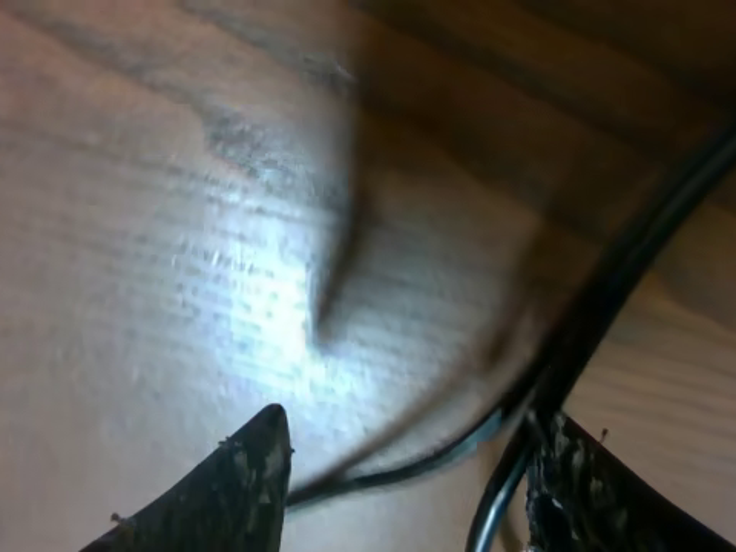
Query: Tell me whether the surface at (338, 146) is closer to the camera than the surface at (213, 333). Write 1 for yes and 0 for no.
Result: 1
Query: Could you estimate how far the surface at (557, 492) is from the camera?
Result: 3 in
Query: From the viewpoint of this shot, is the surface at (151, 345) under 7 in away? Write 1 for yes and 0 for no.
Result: 1
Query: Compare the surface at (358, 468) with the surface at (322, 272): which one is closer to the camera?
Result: the surface at (322, 272)
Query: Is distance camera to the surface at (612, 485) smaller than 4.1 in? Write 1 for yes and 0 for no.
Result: 1
